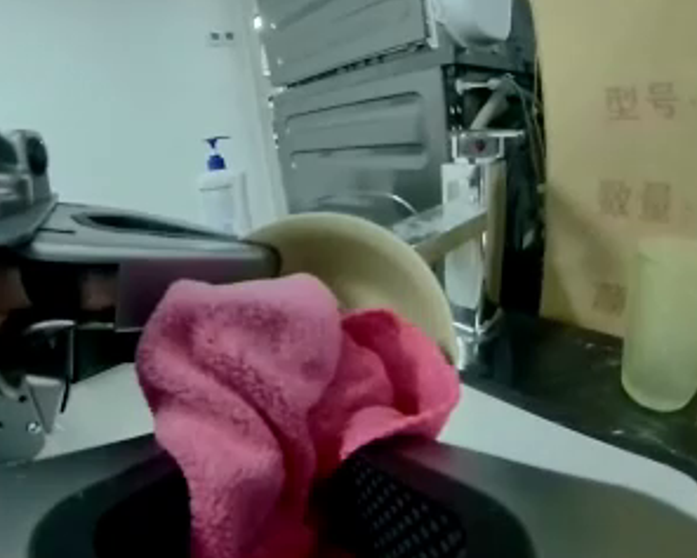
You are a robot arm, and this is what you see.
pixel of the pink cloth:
(248, 380)
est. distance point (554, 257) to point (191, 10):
2.509 meters
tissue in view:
No
